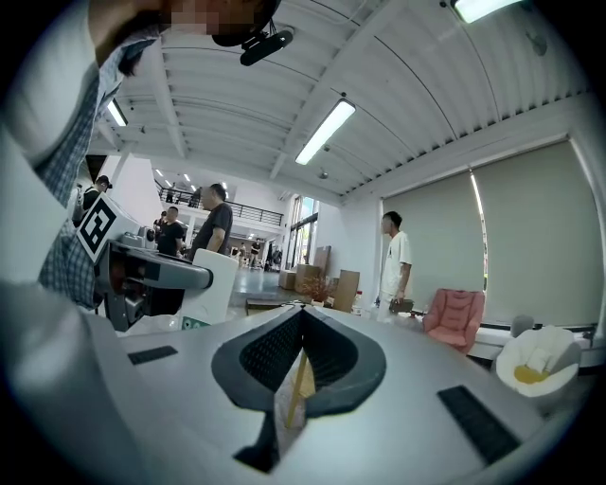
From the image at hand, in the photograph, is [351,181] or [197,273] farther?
[351,181]

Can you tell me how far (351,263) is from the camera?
3.03m

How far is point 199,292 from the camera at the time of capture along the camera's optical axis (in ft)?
0.49

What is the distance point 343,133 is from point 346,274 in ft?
8.81

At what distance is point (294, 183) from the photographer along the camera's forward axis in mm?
3121

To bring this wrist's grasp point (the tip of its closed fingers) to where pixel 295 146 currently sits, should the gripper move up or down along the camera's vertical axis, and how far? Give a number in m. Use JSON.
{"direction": "up", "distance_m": 1.560}

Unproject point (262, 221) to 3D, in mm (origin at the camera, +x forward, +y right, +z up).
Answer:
(4934, -1435, 594)

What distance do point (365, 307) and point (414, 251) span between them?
135.5 cm

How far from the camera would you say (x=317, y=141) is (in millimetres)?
1595

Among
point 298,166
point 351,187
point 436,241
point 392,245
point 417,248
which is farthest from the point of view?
point 351,187

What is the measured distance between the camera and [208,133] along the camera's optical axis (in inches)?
69.84

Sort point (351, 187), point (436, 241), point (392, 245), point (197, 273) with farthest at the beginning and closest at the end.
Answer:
point (351, 187) → point (436, 241) → point (392, 245) → point (197, 273)

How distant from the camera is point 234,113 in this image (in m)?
1.49

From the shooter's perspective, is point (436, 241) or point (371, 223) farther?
point (371, 223)

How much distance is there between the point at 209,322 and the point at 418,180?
2.85 meters

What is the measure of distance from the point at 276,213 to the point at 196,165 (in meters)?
3.09

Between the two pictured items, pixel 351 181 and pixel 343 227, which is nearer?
pixel 351 181

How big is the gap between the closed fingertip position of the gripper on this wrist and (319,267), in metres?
3.58

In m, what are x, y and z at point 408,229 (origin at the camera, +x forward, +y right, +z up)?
(2.172, 1.828, 0.144)

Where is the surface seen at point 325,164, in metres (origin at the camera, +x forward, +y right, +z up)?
(2.516, 0.410, 1.388)

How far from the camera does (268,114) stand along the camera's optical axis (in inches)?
60.73

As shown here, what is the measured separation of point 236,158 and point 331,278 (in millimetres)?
3438

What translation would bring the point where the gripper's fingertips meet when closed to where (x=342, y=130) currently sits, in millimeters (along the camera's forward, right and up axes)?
(1586, 549, 1557)

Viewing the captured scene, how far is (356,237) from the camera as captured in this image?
3072 mm

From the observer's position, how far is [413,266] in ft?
6.52

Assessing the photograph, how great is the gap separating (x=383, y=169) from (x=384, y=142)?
0.70 metres

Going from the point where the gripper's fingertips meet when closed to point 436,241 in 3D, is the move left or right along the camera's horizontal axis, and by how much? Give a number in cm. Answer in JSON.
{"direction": "right", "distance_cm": 201.4}
